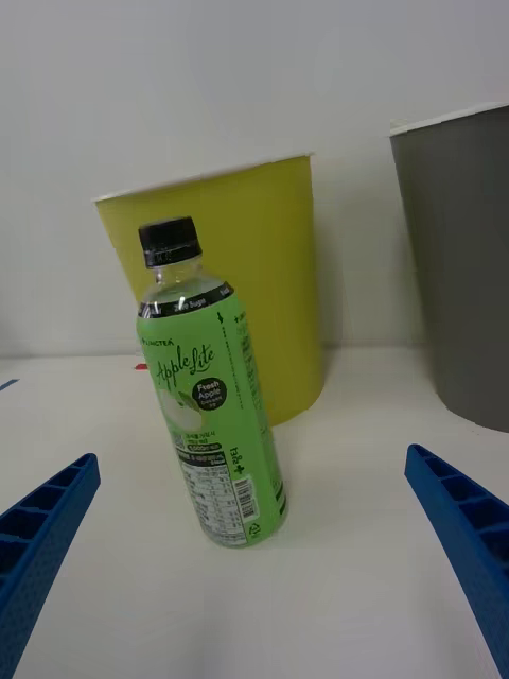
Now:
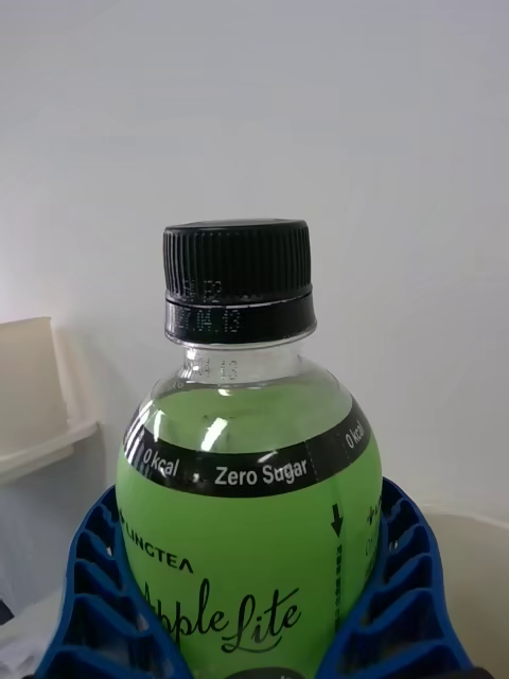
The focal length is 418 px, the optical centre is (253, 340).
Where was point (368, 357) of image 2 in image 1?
[162, 42]
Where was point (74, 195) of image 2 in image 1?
out of view
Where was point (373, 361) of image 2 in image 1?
[167, 46]
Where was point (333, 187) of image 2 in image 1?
out of view
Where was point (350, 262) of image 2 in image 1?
out of view
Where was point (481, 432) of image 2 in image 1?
[248, 92]
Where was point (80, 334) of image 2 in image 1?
out of view
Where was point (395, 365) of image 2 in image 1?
[183, 45]
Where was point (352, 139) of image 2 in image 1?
out of view
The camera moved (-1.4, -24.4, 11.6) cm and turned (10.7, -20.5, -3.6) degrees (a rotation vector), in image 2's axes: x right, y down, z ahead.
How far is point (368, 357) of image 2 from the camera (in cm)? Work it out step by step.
In image 1: (162, 42)
Lens distortion: small
Corrected for the turn = (162, 42) rotated by (-10.7, 20.5, 3.6) degrees = (330, 148)
Parallax in y = 148 - 357 = -209 px
Pixels from centre = 148 - 340 = -192 px
Depth = (focal length * move down - pixels from centre * move ahead) / parallax = (418 * (-24.4) - (-192) * 11.6) / (-209) = (-10199.2 - (-2227.2)) / (-209) = -7972 / (-209) = 38.1 cm
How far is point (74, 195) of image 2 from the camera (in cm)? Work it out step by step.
In image 1: out of view, so can't triangulate
Depth ~ 59.1 cm
